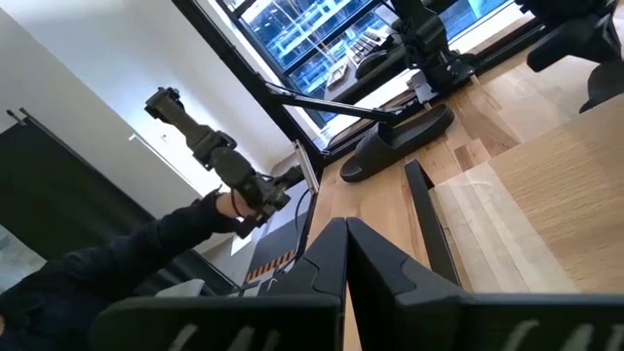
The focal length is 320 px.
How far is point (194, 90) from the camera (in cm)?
331.6
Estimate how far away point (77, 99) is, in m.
2.47
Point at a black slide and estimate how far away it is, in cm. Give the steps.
Location: (388, 142)
Edges: (341, 169), (446, 107)
Span in the image = sqrt((446 - 341)^2 + (169 - 107)^2) = 122 px
True span: about 25.5 cm
Depth = focal length * true span / span in the image = 320 * 25.5 / 122 = 66.9 cm
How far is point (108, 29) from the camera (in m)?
2.81
